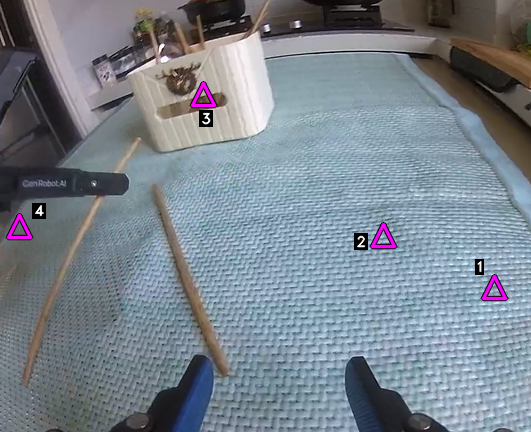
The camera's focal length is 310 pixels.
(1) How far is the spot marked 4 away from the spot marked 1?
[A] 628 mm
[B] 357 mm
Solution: [A]
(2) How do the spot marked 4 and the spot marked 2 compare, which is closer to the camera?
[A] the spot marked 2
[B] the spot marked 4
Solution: [A]
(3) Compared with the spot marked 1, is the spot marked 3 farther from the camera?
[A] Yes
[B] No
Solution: [A]
